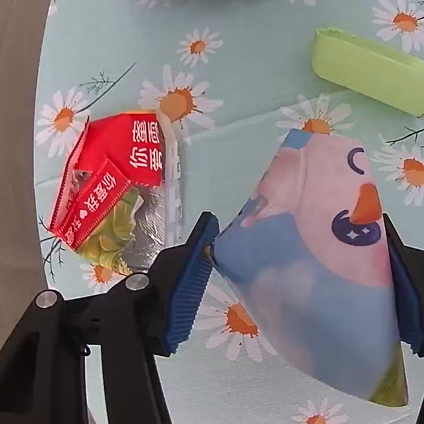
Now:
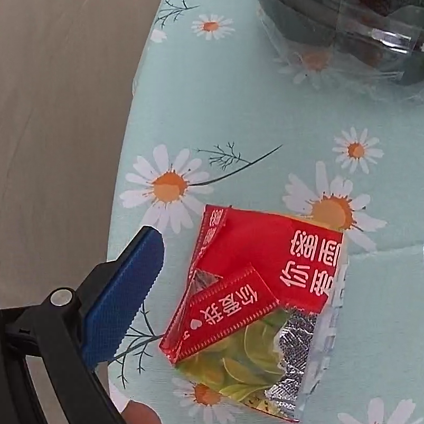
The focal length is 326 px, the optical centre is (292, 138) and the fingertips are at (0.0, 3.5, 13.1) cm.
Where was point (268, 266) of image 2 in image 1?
[119, 155]
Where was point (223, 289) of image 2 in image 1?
[94, 181]
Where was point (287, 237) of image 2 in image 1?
[129, 129]
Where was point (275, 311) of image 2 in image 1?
[129, 190]
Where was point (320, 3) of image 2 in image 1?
out of view
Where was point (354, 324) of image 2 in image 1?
[201, 195]
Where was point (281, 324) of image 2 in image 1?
[135, 200]
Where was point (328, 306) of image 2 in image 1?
[169, 180]
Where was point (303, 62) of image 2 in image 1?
out of view
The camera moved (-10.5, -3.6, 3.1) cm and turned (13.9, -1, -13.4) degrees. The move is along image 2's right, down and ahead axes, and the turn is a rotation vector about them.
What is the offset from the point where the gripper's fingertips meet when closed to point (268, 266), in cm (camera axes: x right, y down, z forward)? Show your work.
Same point in image 1: (119, 155)
Lens distortion: too large to triangulate
Depth ≈ 16.3 cm
Right of the camera ≈ -1.3 cm
Down from the camera ≈ 6.8 cm
Offset = (right, down, depth) − fingertips = (-1.3, 6.8, 16.3) − (0.0, 3.5, 13.1) = (-1.3, 3.3, 3.2) cm
Would the fingertips close on that exact spot? no
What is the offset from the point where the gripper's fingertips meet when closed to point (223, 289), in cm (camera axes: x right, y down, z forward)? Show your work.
Same point in image 1: (94, 181)
Lens distortion: too large to triangulate
Depth ≈ 15.4 cm
Right of the camera ≈ -3.6 cm
Down from the camera ≈ 7.9 cm
Offset = (right, down, depth) − fingertips = (-3.6, 7.9, 15.4) − (0.0, 3.5, 13.1) = (-3.6, 4.4, 2.3) cm
Would the fingertips close on that exact spot? no
